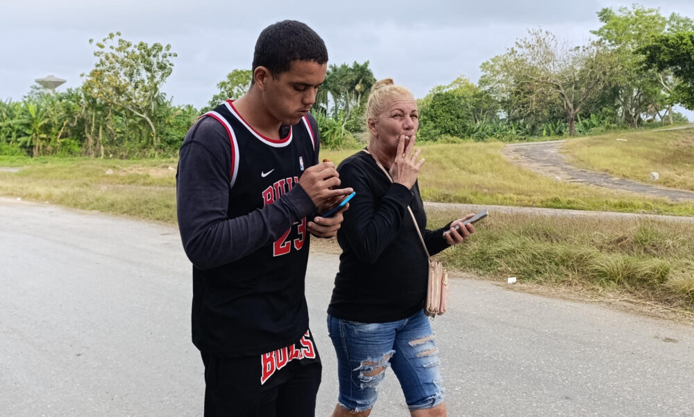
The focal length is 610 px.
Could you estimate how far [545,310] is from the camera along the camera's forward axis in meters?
5.52

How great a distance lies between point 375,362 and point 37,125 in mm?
40961

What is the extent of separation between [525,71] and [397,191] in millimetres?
47624

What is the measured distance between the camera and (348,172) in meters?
2.49

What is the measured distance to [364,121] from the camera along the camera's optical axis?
2852 mm

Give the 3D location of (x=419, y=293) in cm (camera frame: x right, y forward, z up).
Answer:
(30, 257, -36)

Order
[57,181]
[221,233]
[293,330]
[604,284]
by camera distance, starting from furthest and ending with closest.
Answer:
[57,181], [604,284], [293,330], [221,233]

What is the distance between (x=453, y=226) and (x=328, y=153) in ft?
81.6

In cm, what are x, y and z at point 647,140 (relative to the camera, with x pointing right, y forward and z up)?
(1535, 3139, 350)

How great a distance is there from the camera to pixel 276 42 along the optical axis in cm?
181

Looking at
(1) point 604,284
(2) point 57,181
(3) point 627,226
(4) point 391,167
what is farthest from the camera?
(2) point 57,181

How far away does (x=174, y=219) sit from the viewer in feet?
38.1

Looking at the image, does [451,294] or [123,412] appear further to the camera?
[451,294]

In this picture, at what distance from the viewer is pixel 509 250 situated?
23.0 ft

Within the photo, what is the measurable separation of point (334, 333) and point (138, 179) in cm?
2081

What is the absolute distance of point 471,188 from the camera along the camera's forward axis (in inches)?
672

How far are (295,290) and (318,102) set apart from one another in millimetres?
51490

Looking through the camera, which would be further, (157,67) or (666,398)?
(157,67)

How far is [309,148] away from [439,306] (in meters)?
0.90

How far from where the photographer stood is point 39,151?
126 feet

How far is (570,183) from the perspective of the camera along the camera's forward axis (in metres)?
18.6

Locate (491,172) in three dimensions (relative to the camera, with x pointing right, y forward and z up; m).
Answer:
(4.99, 21.16, 1.23)

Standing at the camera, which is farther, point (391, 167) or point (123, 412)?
point (123, 412)
